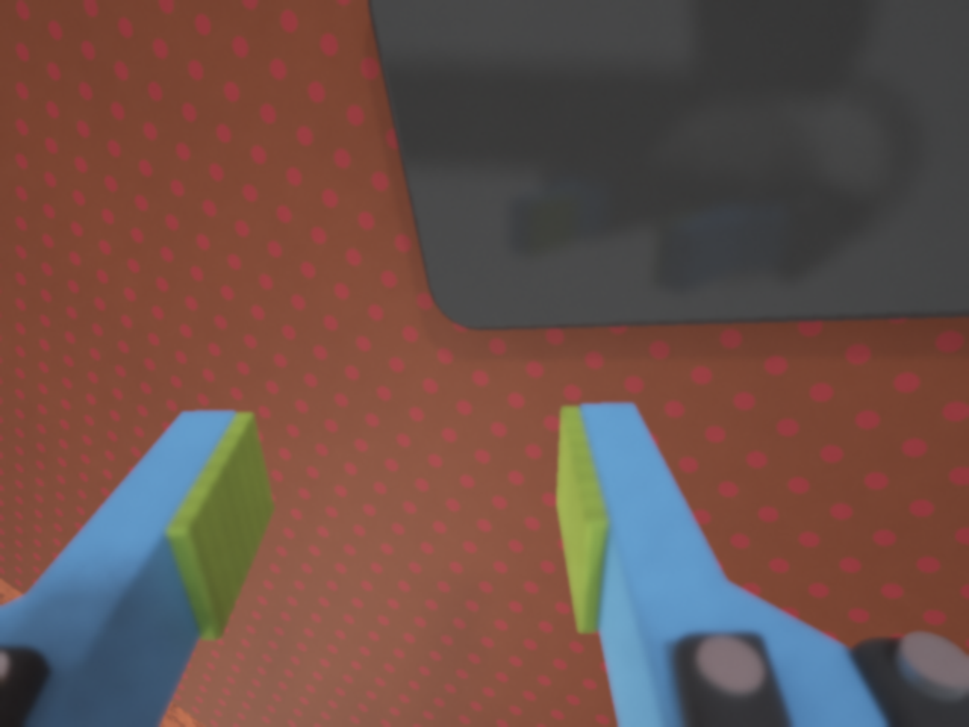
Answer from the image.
Measured at the fingertips, my distance to the phone at (683, 158) is 7.0 centimeters.
For the jaws to reach point (368, 605), they need to travel 2.7 centimeters left, 11.6 centimeters down and 7.6 centimeters forward.
In the wrist camera view, aligning the jaws with point (108, 56) takes a move of 8.0 centimeters left and 4.5 centimeters up.
From the lens, point (376, 333) is about 16.2 centimeters away.
The depth of point (108, 56) is 15.5 centimeters.
Relative to the end effector, point (376, 333) falls on the left.
